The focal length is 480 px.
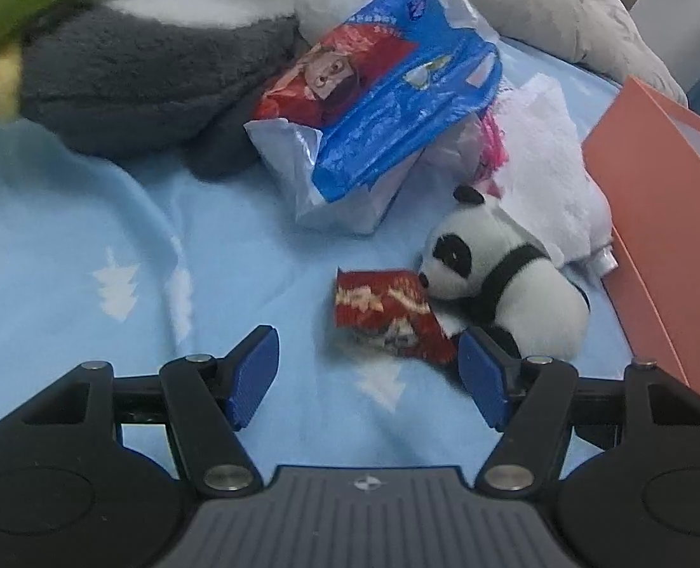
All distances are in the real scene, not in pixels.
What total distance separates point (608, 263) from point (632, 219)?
0.150ft

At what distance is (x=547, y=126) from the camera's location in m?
0.289

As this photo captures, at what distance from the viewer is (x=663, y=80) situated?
71.7cm

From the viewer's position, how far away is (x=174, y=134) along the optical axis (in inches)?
8.29

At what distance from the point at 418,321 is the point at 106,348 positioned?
0.443 ft

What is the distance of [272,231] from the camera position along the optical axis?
238 millimetres

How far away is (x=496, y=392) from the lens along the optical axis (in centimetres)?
10.5

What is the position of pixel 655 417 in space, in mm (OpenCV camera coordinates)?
(61, 29, 80)

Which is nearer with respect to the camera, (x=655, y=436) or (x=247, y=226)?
(x=655, y=436)

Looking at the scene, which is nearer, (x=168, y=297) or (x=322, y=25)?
(x=168, y=297)

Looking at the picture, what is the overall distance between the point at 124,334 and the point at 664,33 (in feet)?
7.351

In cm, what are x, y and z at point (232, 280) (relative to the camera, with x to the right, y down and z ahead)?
(-5.3, -0.1, 21.3)

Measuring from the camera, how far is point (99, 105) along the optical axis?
17.4 cm

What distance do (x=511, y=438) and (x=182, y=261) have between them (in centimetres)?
14.8

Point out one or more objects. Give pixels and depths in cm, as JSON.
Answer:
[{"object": "small panda plush", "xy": [505, 282], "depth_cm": 22.6}, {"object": "grey-white plush", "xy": [143, 75], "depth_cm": 17.9}, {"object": "blue bed sheet", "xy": [54, 272], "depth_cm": 18.0}, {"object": "red snack packet", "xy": [390, 317], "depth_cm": 20.4}, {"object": "white cloth", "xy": [546, 164], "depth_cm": 28.6}, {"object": "blue plastic bag", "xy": [390, 120], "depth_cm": 22.7}]

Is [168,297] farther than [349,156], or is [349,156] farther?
[349,156]

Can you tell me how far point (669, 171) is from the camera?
0.886 ft

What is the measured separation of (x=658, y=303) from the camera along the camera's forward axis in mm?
274
